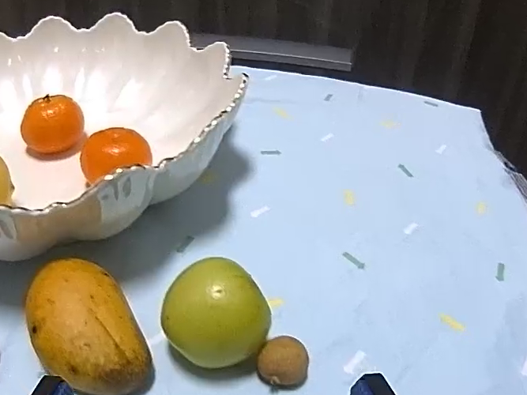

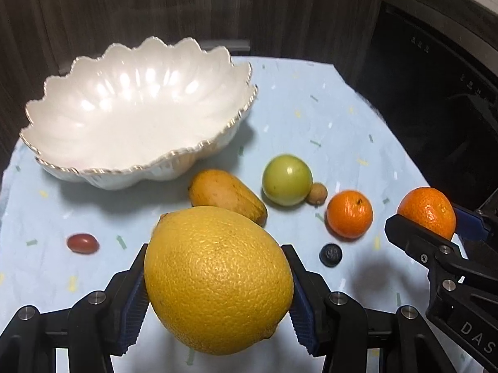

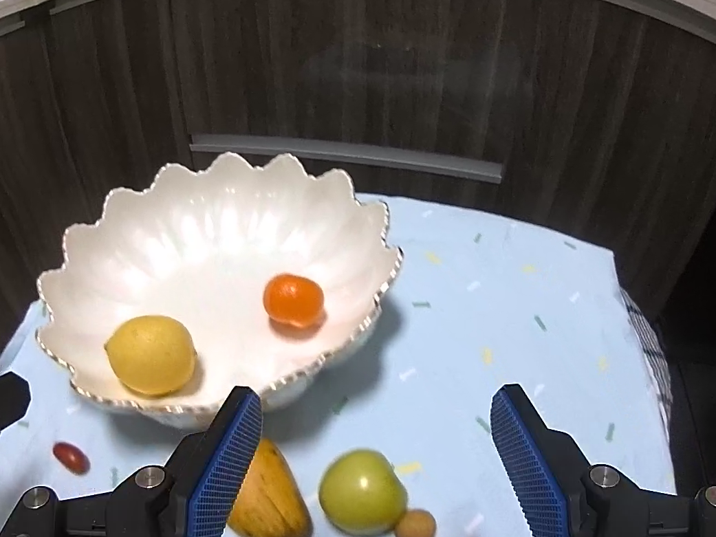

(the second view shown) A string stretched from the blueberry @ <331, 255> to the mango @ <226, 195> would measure 10.7 cm.
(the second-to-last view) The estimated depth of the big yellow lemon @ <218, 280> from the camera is 7.2 cm.
